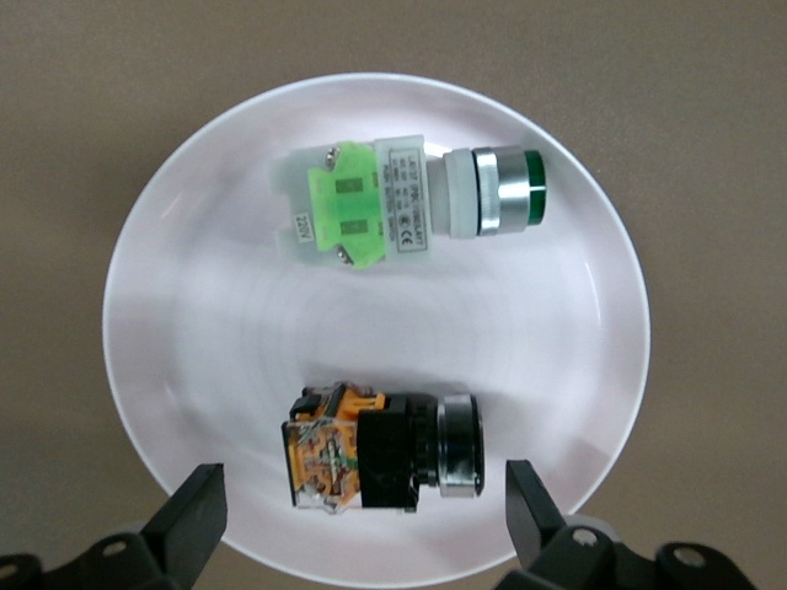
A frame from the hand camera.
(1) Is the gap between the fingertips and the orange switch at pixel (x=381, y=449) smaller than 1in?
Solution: yes
